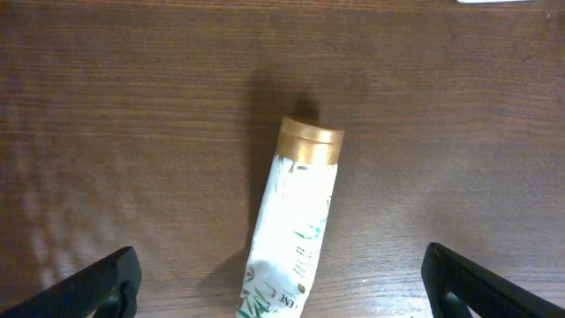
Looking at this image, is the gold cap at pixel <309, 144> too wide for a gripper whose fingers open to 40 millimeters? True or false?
false
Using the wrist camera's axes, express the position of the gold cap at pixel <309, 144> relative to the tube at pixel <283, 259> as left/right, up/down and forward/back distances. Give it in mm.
right by 17, up by 91, back by 37
